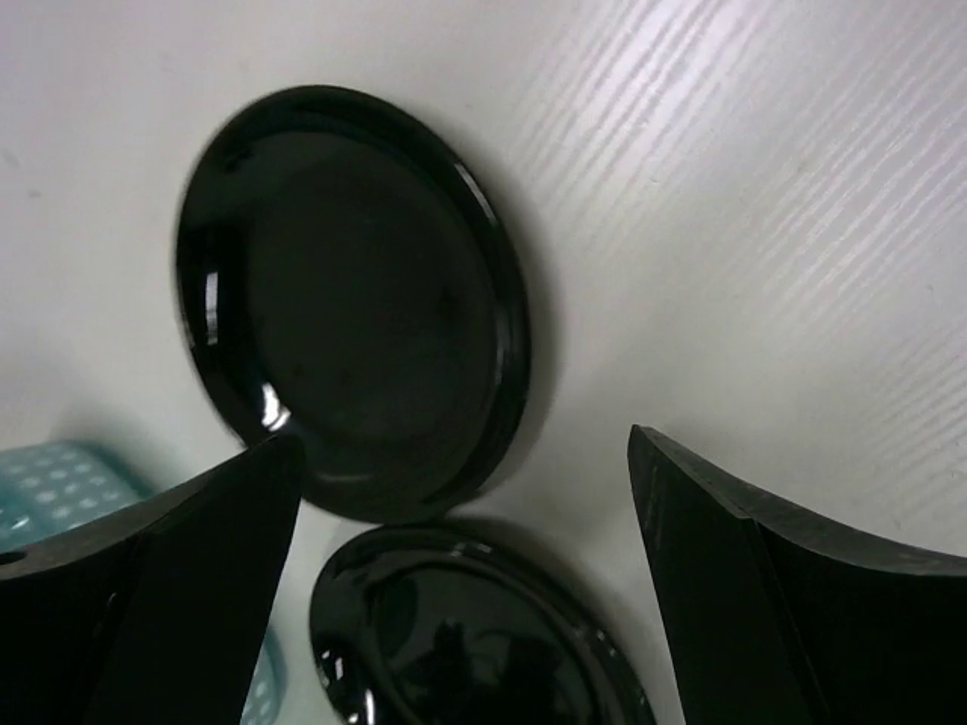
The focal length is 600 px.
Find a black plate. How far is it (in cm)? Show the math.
Pixel: (351, 283)
Opposite edges: (242, 112), (463, 499)
Size in pixels = √((463 - 242)² + (499 - 112)²) = 446 px
True size ≈ 15.0 cm
Depth = focal length · true size / size in pixels = 600 · 15.0 / 446 = 20.2 cm
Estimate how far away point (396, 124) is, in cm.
17.3
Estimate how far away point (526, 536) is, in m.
0.212
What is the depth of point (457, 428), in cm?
19.7
